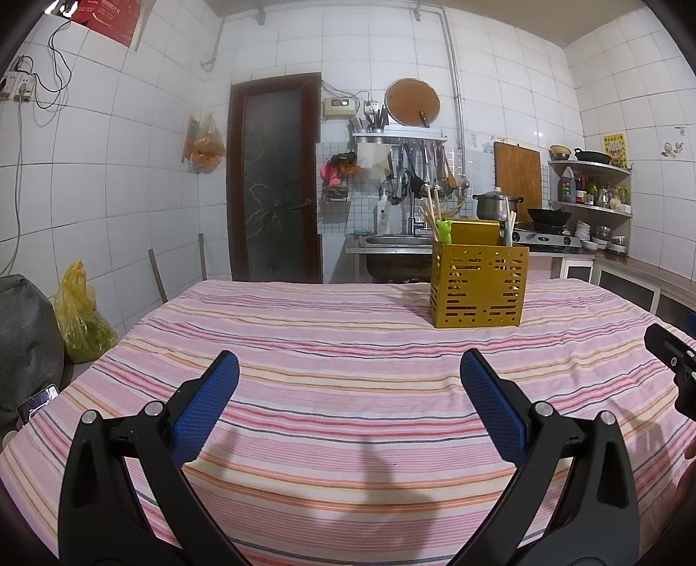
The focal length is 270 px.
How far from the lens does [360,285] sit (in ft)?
1.927

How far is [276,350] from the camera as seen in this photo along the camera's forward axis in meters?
0.329

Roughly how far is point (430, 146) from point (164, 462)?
179.0cm

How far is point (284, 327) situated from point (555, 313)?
0.488 meters

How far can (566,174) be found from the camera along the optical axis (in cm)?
140.6

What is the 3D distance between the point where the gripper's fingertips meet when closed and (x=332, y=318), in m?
0.297

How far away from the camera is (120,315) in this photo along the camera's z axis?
935mm

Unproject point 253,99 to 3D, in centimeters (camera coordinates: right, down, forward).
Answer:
(-66.1, -124.4, 150.3)

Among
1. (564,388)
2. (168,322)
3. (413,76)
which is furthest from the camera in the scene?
(413,76)

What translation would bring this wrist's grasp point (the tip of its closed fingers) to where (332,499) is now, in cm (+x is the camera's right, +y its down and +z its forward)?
(-1.0, 11.4, 0.4)

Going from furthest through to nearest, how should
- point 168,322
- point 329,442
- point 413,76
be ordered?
point 413,76 > point 168,322 > point 329,442

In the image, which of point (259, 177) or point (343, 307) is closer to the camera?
point (343, 307)

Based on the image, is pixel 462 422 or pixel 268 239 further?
pixel 268 239

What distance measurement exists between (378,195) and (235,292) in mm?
1297

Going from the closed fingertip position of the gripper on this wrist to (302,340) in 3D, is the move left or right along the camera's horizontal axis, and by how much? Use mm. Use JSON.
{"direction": "left", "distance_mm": 62}

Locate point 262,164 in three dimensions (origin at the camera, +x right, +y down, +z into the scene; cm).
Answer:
(-57.6, -75.6, 162.6)

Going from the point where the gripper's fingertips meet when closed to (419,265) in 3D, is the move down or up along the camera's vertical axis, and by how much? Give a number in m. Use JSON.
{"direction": "up", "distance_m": 0.089}

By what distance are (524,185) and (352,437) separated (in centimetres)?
203.6

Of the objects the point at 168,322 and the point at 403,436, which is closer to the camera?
the point at 403,436

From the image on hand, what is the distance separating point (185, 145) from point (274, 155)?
642mm

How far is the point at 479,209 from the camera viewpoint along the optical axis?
53.23 inches

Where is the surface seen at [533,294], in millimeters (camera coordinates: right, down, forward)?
(408, 39, 489)

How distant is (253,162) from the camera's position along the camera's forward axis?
5.323ft

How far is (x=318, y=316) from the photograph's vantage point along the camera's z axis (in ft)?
1.421

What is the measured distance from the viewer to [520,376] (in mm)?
248

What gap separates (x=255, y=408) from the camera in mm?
221

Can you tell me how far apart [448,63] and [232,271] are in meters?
2.208
